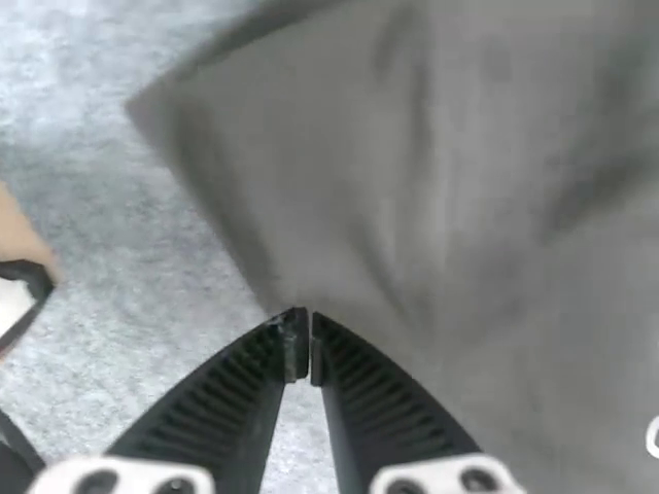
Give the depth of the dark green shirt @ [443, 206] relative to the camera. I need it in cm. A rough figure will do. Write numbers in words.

fifteen centimetres

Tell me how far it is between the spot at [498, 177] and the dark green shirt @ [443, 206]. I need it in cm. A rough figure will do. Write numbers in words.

two centimetres

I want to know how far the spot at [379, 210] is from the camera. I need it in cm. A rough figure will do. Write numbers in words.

fifteen centimetres

